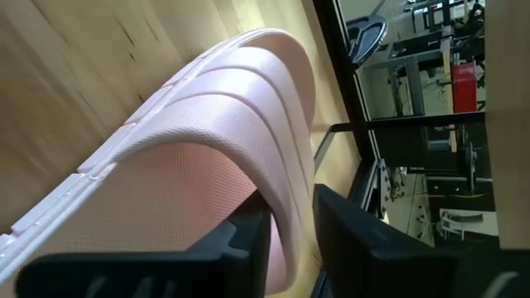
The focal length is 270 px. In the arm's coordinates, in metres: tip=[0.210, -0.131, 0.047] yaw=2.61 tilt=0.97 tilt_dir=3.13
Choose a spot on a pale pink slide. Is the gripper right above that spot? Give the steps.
Pale pink slide: at (208, 166)
Going straight down, the gripper lands at: (295, 195)
Offset right in the image ≈ 0.006 m, after correcting for the viewing angle (in raw pixels, the point is left of the landing spot)
Offset up in the image ≈ 0.012 m
Image right, in the arm's axes = (cos(yaw), sin(yaw)) = (cos(2.61), sin(2.61)) = (-0.862, 0.507)
Image up, in the arm's axes = (-sin(yaw), cos(yaw)) = (-0.507, -0.862)
Move = offset right × image right + offset up × image up = 0.006 × (-0.862, 0.507) + 0.012 × (-0.507, -0.862) = (-0.011, -0.007) m
New position = tip + move = (0.210, -0.131) + (-0.011, -0.007) = (0.199, -0.138) m
Length of the move = √((-0.011)² + (-0.007)²) = 0.013 m
Lined up (within 0.02 m)? 0.013 < 0.02, so yes
